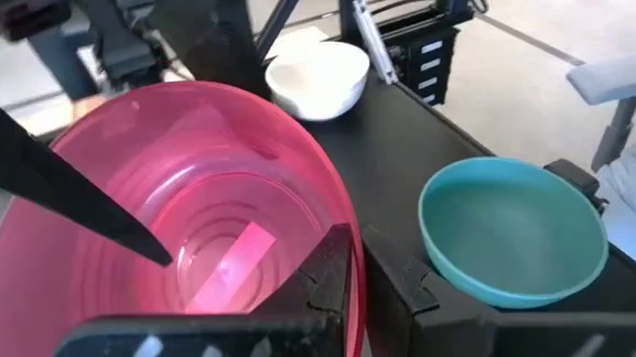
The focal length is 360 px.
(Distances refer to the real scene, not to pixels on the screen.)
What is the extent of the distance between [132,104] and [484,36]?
100.00 inches

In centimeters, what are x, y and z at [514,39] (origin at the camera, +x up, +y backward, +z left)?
(86.6, -218.6, -121.7)

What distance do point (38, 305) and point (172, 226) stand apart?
5.4 cm

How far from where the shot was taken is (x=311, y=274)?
0.07 meters

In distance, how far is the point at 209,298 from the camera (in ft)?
0.50

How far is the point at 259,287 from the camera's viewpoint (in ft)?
0.49

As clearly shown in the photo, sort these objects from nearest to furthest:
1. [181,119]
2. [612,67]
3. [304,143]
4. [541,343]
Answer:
[541,343]
[304,143]
[181,119]
[612,67]

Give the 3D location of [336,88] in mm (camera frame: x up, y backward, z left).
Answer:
(120, -478, -25)

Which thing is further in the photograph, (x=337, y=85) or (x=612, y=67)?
(x=612, y=67)

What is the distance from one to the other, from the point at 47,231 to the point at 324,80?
456mm

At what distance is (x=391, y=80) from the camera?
592 mm

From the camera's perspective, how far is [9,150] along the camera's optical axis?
86mm

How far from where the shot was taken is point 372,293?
0.08 m

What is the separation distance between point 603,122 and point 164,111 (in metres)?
2.00

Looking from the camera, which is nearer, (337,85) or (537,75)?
(337,85)

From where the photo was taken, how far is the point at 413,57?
0.70 m

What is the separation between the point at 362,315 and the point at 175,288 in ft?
0.33

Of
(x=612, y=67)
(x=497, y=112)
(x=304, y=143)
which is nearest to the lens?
(x=304, y=143)

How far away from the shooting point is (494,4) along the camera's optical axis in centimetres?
253.6

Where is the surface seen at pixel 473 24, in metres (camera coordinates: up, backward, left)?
(1.027, -2.357, -1.037)

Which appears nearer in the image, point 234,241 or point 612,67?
point 234,241

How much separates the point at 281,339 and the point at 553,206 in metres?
0.37

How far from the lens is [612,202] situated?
24.43 inches
